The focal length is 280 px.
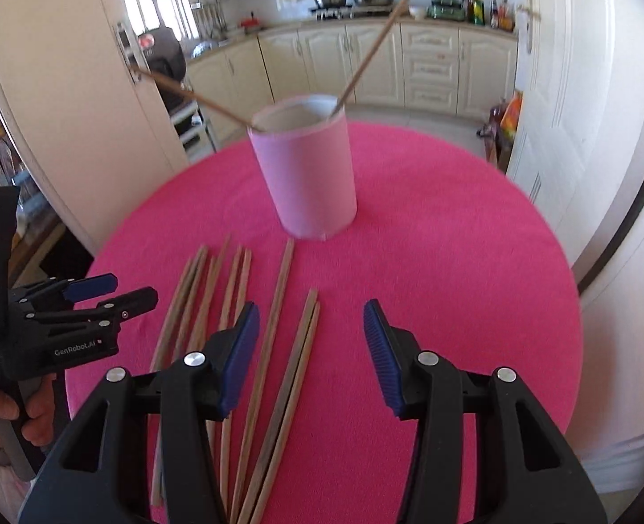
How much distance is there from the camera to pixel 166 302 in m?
0.235

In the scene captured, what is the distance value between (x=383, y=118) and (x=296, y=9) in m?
1.443

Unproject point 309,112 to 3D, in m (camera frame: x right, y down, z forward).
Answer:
(-0.010, -0.133, 0.220)

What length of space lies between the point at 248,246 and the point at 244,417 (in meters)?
0.162

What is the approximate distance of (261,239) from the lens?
0.268 m

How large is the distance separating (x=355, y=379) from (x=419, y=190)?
200mm

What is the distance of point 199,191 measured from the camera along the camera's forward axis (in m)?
0.341

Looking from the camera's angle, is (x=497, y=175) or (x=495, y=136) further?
(x=495, y=136)

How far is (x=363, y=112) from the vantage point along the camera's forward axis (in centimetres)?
192.8

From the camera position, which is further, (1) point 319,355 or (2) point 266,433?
(1) point 319,355

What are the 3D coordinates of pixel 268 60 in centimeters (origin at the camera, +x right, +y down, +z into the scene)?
(-45.2, -170.8, 185.9)

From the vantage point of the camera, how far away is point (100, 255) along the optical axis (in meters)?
0.295

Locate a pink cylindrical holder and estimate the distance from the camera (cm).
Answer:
(305, 176), 20.3 cm

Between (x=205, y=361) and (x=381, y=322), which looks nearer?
(x=205, y=361)

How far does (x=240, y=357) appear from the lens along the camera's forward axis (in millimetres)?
86

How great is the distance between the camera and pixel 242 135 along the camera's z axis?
1990 mm

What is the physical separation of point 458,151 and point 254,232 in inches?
10.82

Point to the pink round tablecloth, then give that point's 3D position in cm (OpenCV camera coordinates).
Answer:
(444, 230), at (11.3, -2.7, 23.6)

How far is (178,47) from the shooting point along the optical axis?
623mm
